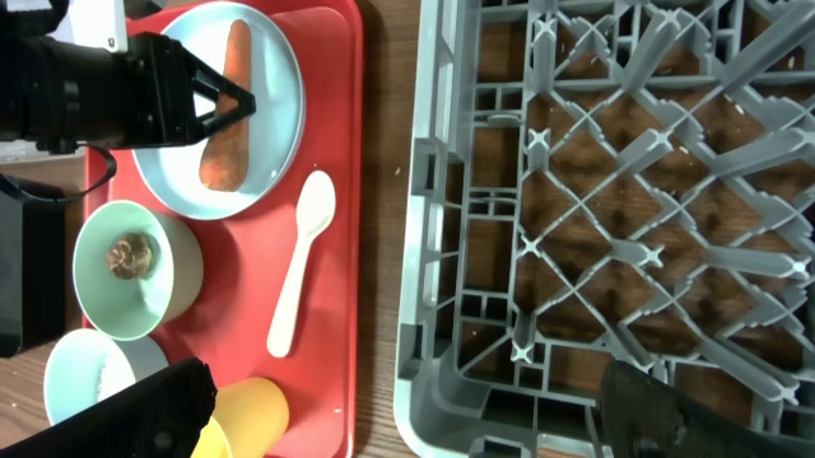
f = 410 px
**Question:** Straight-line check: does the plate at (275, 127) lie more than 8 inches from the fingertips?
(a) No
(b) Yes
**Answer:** b

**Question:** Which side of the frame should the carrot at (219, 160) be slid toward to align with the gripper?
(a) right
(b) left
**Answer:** a

